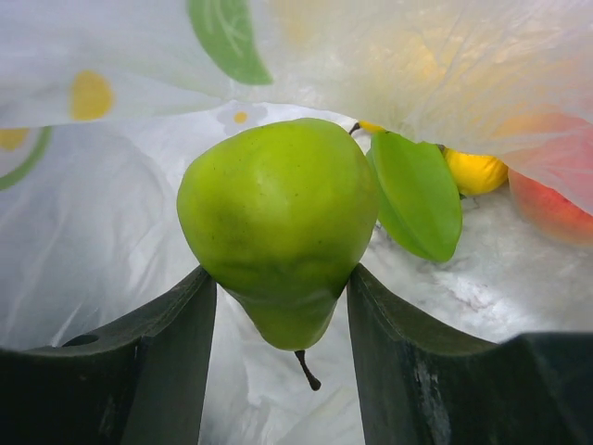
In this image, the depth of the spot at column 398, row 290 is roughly 10.2 inches.
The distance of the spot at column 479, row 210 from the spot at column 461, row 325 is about 3.1 inches.
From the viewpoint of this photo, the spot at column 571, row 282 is 8.5 inches away.
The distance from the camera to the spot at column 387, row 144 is 9.3 inches.
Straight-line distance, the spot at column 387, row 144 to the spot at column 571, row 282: 5.5 inches.
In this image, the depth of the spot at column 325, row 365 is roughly 10.6 inches.
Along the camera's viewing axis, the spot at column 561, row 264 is 8.7 inches out.
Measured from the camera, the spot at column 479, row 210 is 9.8 inches away.
